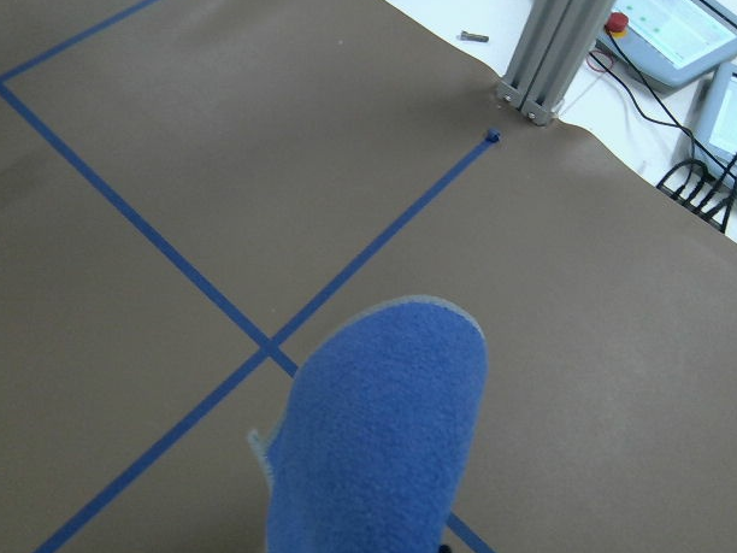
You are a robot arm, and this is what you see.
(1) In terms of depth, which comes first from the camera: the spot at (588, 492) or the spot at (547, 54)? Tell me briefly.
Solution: The nearer one is the spot at (588, 492).
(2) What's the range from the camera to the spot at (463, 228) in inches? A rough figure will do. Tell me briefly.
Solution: About 21 inches.
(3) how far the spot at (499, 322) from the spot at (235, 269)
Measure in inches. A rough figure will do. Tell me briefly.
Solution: They're about 9 inches apart.
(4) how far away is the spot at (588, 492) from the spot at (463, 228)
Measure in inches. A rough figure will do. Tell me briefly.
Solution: Somewhere around 10 inches.
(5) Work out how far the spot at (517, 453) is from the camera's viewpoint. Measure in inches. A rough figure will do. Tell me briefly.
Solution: 17 inches.
